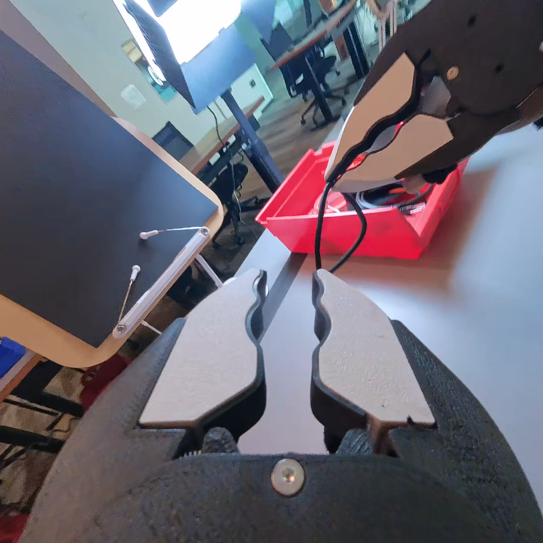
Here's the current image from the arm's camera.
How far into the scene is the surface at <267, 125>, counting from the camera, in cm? ~504 cm
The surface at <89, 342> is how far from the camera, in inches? ~15 in
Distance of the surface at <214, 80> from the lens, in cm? ~61 cm
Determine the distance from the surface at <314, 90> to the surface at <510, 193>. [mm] ~3279 mm
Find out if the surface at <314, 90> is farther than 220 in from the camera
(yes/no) no
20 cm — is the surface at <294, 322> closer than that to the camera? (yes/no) no
